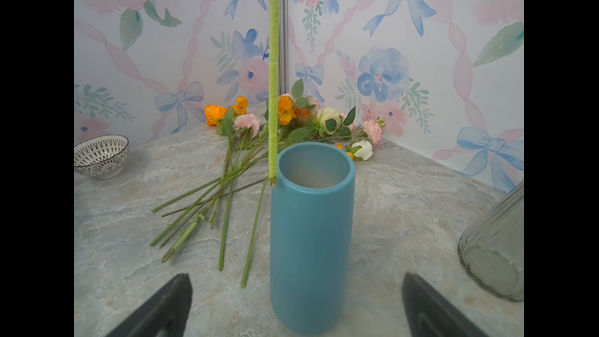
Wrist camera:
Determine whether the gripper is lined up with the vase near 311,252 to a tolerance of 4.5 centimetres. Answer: no
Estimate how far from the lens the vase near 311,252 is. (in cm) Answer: roughly 19.9 centimetres
